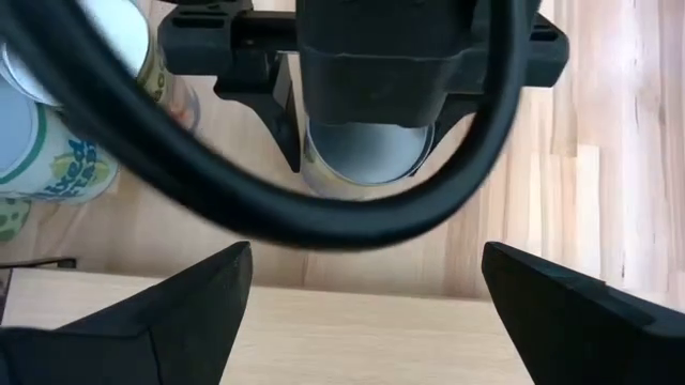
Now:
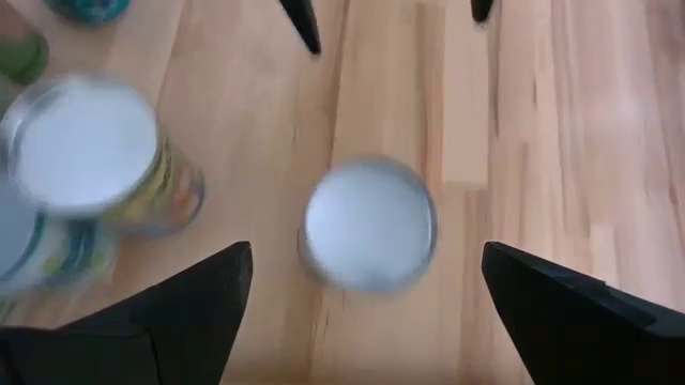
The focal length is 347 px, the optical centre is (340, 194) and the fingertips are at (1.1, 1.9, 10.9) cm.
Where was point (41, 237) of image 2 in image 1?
[45, 133]
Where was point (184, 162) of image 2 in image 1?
[177, 77]
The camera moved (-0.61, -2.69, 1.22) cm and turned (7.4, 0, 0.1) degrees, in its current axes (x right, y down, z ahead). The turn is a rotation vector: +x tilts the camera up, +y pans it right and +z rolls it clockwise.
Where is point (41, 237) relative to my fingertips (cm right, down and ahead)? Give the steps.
Same point in image 1: (45, 133)
Lens distortion: small
Without the rotation = (45, 133) rotated by (-7.4, 0, -0.1) degrees = (49, 179)
Shift in y = 179 - 237 = -58 px
Pixels from centre = 179 - 194 = -15 px
Depth = (focal length * move down - pixels from centre * move ahead) / shift = (347 * (-2.69) - (-15) * 1.22) / (-58) = (-933.43 - (-18.3)) / (-58) = -915.13 / (-58) = 15.8 cm
Right of the camera: about -13.8 cm
Down from the camera: about 2.0 cm
Offset = (right, down, depth) - fingertips = (-13.8, 2.0, 15.8) - (1.1, 1.9, 10.9) = (-14.9, 0.1, 4.9) cm
Between the fingers? no
